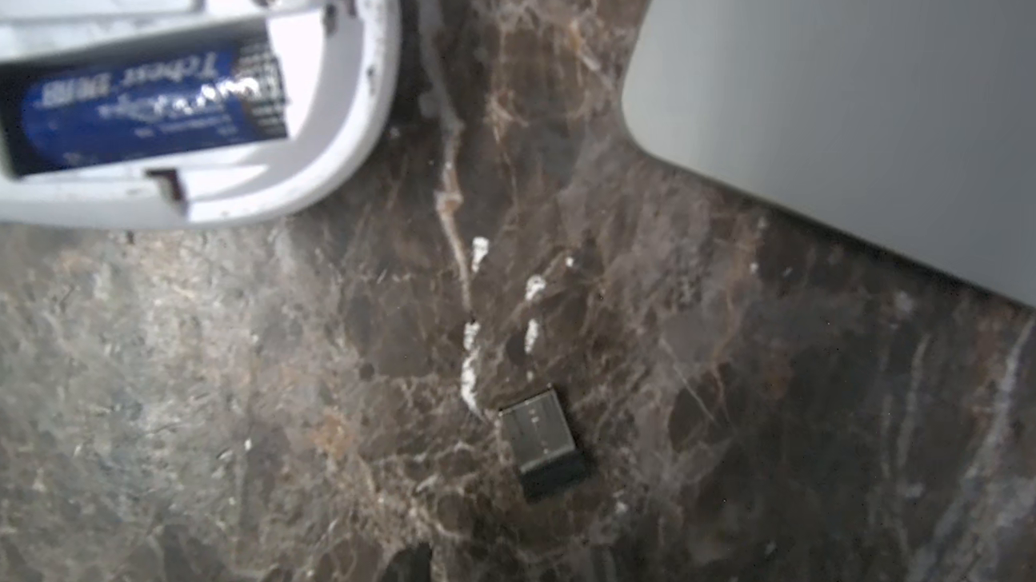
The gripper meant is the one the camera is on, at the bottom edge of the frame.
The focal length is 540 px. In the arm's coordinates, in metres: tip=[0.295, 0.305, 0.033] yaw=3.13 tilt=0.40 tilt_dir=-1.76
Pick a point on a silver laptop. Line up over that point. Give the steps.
Silver laptop: at (959, 40)
Where the gripper would land: (498, 513)
Offset right in the image ≈ 0.084 m
Offset up in the image ≈ 0.089 m
Image right, in the arm's axes = (cos(yaw), sin(yaw)) = (cos(3.13), sin(3.13)) = (-1.000, 0.012)
Image up, in the arm's axes = (-sin(yaw), cos(yaw)) = (-0.012, -1.000)
Move = offset right * image right + offset up * image up = 0.084 * (-1.000, 0.012) + 0.089 * (-0.012, -1.000) = (-0.085, -0.088) m
Target = tip + move = (0.295, 0.305) + (-0.085, -0.088) = (0.210, 0.217) m
Length of the move = sqrt((-0.085)^2 + (-0.088)^2) = 0.122 m
Lined up before the move (within 0.02 m)? 0.122 >= 0.02, so no
